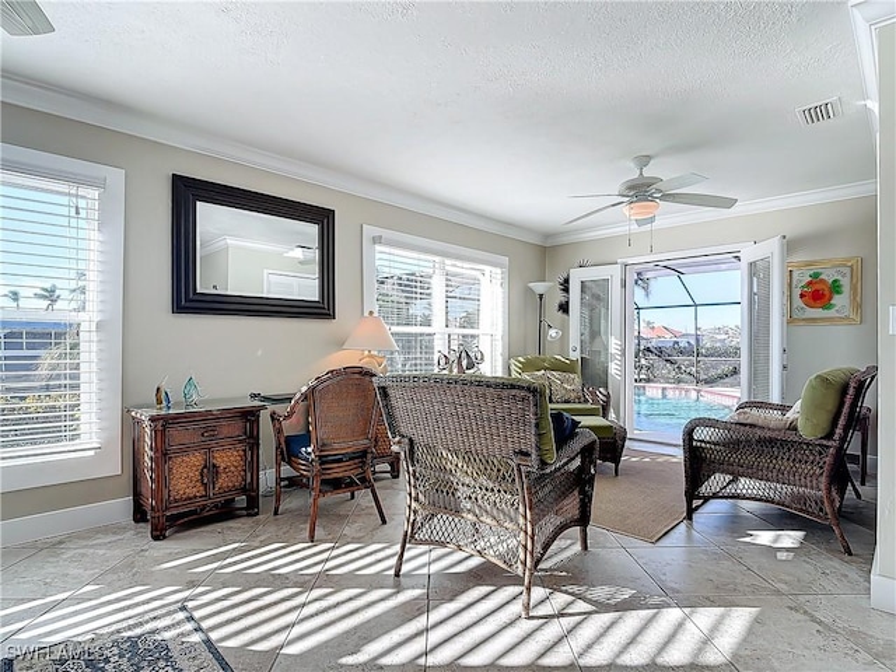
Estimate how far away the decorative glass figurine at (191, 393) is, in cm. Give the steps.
Opposite edges: (188, 376), (196, 406)
Actual span ≈ 18.6 cm
Apparent span = sqrt((196 - 188)^2 + (406 - 376)^2) = 31 px
Focal length ≈ 510 px
Distance = focal length * actual span / apparent span = 510 * 18.6 / 31 = 306.0 cm
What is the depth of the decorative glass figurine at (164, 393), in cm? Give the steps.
Opposite edges: (162, 378), (169, 409)
Actual span ≈ 18.3 cm
Apparent span = sqrt((169 - 162)^2 + (409 - 378)^2) = 32 px
Distance = focal length * actual span / apparent span = 510 * 18.3 / 32 = 291.7 cm
